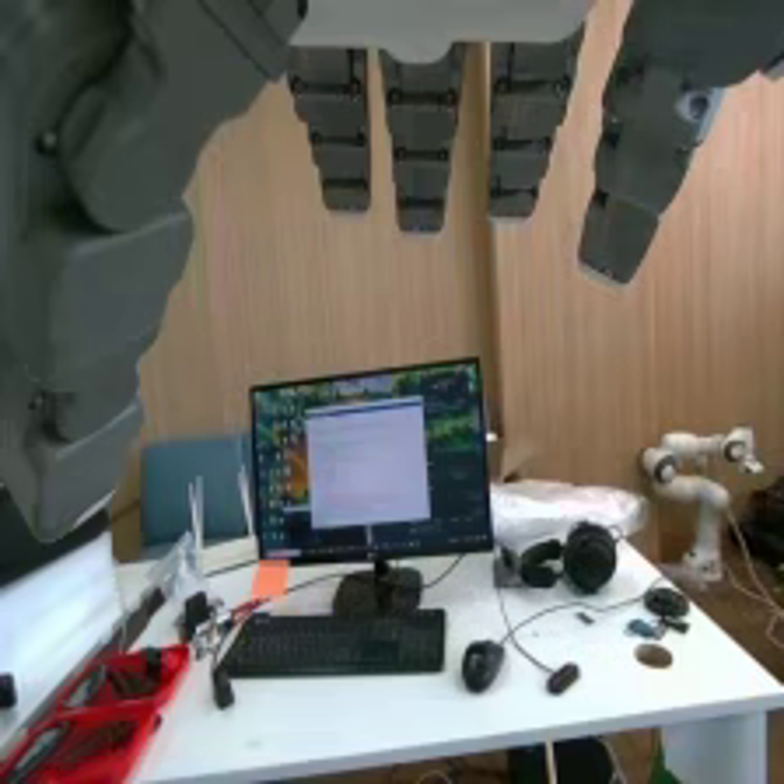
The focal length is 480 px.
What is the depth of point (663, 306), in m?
2.748
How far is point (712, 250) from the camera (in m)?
2.749
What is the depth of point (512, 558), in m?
1.139
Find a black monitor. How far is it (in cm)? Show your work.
Position in the image: (383, 467)
Edges: (257, 487), (484, 472)
Size in pixels = √((484 - 257)² + (487 - 472)²) = 227 px
Actual size ≈ 52.9 cm
Depth = focal length × actual size / size in pixels = 480 × 52.9 / 227 = 111.9 cm
